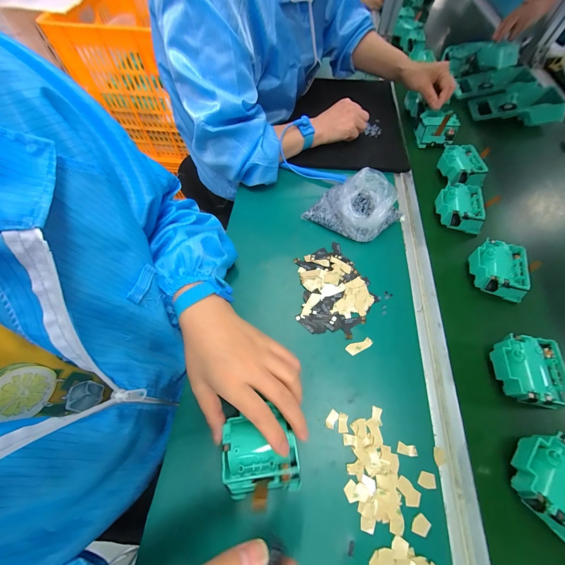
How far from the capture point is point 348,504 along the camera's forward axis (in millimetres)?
254

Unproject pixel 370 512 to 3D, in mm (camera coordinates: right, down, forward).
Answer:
(90, 235, 250)

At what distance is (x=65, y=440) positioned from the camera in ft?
0.614

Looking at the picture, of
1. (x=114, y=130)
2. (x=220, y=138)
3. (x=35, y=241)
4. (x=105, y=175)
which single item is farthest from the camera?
(x=220, y=138)

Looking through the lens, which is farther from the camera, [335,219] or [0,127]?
[335,219]

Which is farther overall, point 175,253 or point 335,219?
point 335,219

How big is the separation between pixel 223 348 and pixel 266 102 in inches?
19.24

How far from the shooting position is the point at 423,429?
11.24 inches

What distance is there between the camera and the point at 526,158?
1.881 feet

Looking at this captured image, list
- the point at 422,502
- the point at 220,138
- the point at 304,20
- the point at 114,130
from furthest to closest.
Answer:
the point at 304,20 → the point at 220,138 → the point at 422,502 → the point at 114,130

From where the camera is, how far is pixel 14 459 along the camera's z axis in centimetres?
16.3

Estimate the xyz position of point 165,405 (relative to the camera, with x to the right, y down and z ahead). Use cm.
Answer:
(-13.7, 14.4, 28.7)

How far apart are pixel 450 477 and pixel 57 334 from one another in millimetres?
388

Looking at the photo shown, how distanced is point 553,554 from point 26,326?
503mm

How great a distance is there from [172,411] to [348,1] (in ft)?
2.887

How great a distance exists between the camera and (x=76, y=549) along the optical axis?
0.198 m

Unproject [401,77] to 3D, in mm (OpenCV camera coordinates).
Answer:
(269, -465, 553)

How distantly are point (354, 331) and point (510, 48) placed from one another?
1129 millimetres

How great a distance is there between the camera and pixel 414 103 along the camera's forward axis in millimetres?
592

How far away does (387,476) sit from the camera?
264 millimetres

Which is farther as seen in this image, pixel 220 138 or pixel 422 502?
pixel 220 138

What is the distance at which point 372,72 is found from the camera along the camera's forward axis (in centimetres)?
59.3

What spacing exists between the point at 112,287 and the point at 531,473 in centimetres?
44.5
